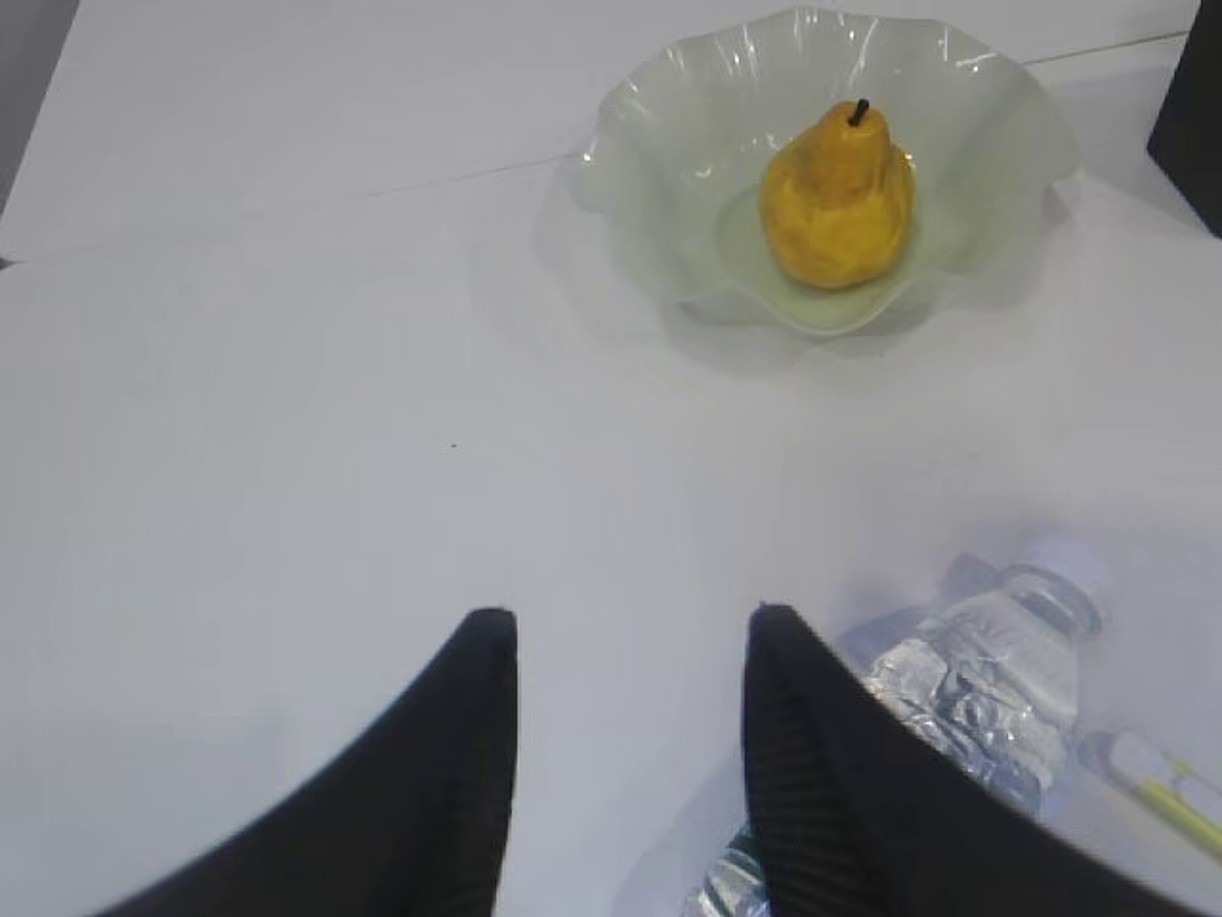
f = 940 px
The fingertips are 21.1 cm off the table.
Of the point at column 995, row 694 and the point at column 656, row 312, the point at column 995, row 694 is higher.
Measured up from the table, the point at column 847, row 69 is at 3.6 cm.
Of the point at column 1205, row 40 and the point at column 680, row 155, the point at column 1205, row 40 is higher.
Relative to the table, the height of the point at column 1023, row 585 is 3.7 cm.
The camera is 32.6 cm above the table.
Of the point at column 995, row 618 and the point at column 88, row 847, the point at column 88, row 847 is lower.
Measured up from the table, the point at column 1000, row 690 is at 4.8 cm.
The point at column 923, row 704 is 5.3 cm above the table.
